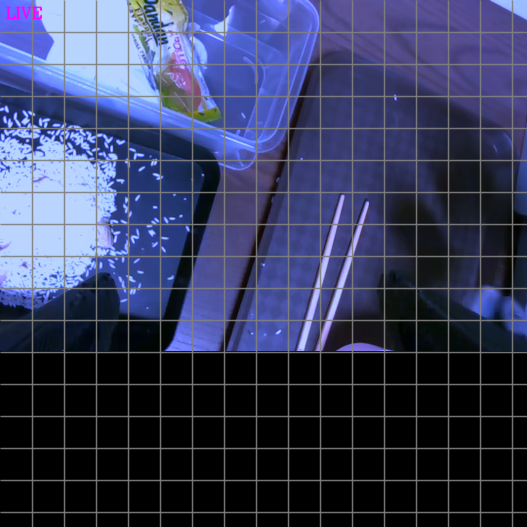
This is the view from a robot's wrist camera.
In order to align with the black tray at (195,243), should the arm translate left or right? Left, judging by the image.
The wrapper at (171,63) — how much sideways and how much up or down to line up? 6.7 cm left and 3.8 cm up.
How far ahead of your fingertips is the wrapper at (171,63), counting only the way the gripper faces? Roughly 22.9 cm.
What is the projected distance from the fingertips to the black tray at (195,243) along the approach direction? The black tray at (195,243): 17.7 cm.
